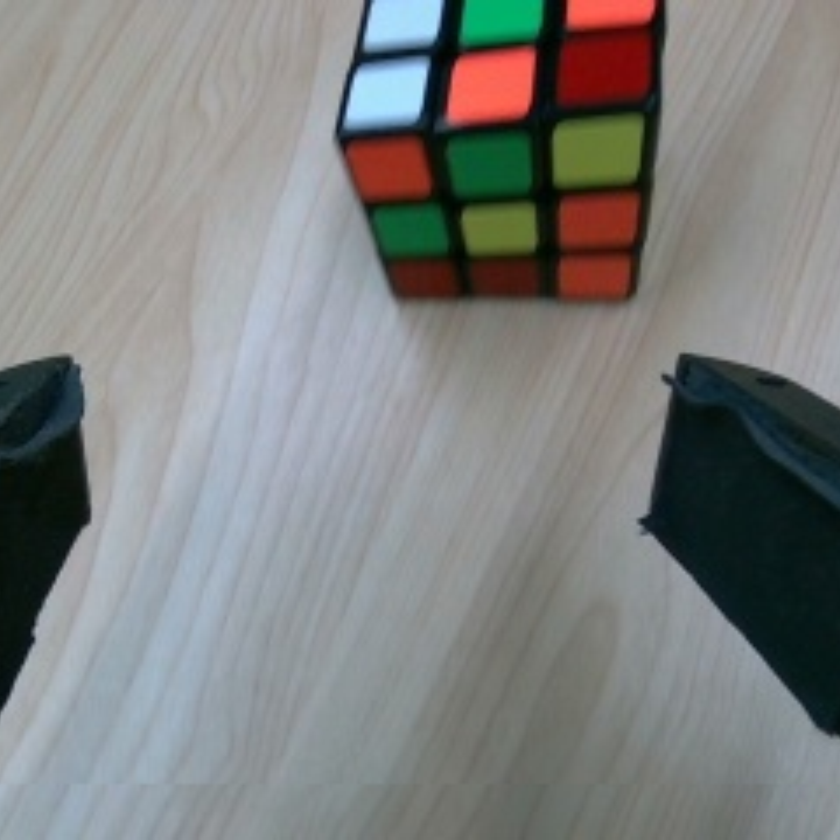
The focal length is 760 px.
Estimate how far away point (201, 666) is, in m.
0.162
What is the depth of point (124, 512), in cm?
18.3
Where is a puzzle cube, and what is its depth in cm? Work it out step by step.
Pixel: (502, 141)
Opposite edges: (341, 150), (652, 150)
Size in pixels = 652 − 341 = 311 px
True size ≈ 5.6 cm
Distance = focal length × true size ÷ size in pixels = 760 × 5.6 ÷ 311 = 13.7 cm
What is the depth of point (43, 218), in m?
0.234
